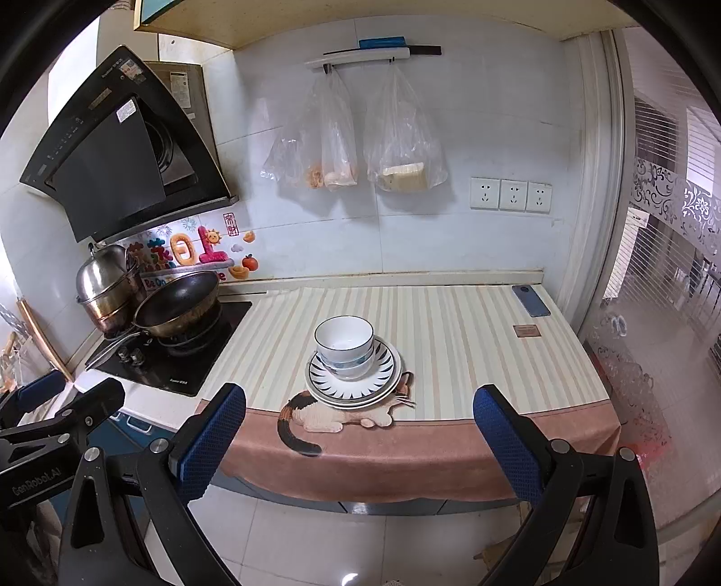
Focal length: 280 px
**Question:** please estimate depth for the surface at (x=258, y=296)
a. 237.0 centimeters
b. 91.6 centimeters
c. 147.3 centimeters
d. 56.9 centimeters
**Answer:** b. 91.6 centimeters

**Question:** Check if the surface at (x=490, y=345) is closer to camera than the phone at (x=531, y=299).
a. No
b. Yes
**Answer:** b. Yes

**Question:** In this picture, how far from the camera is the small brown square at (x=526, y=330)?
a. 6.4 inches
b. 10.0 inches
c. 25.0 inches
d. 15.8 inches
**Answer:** c. 25.0 inches

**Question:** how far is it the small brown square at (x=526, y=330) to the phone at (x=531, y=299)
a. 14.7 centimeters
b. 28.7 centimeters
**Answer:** a. 14.7 centimeters

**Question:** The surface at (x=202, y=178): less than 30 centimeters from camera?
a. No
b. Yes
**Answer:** a. No

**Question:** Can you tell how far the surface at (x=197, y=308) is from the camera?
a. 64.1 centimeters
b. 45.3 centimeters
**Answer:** a. 64.1 centimeters

